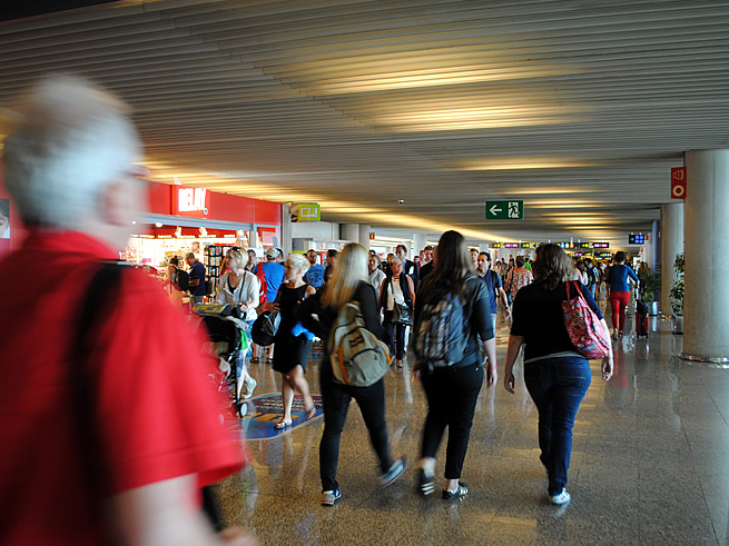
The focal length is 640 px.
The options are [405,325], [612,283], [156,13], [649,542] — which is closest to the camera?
[649,542]

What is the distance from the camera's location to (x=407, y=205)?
76.7 ft

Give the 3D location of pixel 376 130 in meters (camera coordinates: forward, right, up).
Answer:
(10.22, 0.19, 2.27)

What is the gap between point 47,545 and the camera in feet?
3.08

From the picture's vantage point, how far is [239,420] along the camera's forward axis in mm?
6696

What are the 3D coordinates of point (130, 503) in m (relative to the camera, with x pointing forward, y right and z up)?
(0.92, -0.34, -0.33)

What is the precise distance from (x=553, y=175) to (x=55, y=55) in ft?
38.0

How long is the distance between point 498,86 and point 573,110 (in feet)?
5.40

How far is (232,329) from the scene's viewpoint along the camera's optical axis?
248 inches

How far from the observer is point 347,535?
3.81m

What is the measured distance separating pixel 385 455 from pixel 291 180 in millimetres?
12551

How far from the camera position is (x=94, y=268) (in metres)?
1.00

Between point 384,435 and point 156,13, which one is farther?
point 156,13

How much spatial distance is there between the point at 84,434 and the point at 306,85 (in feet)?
23.5

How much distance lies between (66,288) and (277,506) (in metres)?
3.62

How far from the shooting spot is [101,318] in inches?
37.0

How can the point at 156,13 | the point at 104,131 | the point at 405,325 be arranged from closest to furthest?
1. the point at 104,131
2. the point at 156,13
3. the point at 405,325

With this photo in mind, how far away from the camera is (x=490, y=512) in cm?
416

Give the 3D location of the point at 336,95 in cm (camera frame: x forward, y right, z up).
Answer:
(810, -35, 225)

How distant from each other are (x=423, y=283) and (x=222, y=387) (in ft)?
8.44

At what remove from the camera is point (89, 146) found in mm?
1076

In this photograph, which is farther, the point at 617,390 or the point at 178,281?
the point at 178,281

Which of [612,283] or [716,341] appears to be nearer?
[716,341]
